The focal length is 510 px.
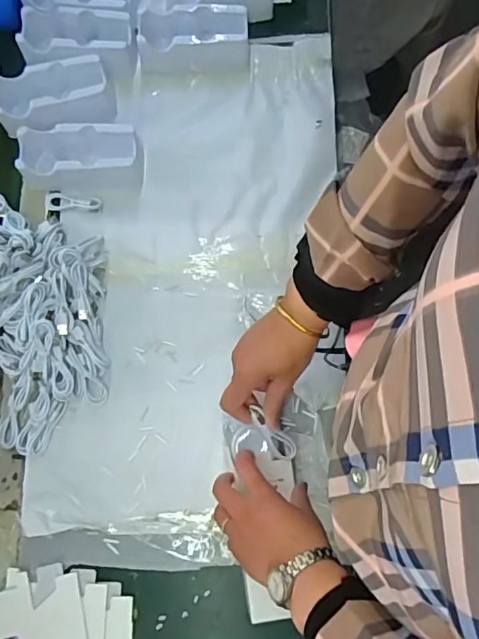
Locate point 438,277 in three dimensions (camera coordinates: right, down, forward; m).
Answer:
(0.079, -0.017, 0.201)

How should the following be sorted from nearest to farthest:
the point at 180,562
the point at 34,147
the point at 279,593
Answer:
1. the point at 279,593
2. the point at 180,562
3. the point at 34,147

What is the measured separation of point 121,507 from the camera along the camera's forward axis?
62.4cm

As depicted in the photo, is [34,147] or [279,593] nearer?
[279,593]

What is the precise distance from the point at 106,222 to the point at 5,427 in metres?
0.299

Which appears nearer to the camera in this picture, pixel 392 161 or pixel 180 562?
pixel 392 161

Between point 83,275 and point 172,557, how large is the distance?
1.203 ft

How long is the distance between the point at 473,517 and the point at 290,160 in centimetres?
61.9

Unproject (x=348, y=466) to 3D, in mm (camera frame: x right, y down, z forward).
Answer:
(72, 97, 336)

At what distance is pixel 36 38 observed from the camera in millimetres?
736

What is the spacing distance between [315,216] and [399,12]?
902mm

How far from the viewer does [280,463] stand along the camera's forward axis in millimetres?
577

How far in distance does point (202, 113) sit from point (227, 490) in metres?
0.529

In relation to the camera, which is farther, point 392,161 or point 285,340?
point 285,340

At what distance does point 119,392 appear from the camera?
2.144 feet

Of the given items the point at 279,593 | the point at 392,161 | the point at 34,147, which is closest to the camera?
the point at 392,161

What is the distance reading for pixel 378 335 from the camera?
15.00 inches

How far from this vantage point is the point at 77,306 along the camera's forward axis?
0.652m

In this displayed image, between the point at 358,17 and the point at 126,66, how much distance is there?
599 millimetres

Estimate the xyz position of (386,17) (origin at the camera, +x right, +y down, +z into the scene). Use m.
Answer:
(0.315, -0.648, 1.087)

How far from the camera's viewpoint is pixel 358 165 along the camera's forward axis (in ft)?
1.351

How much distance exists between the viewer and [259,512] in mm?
495

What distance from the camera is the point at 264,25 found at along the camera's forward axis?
2.572 ft
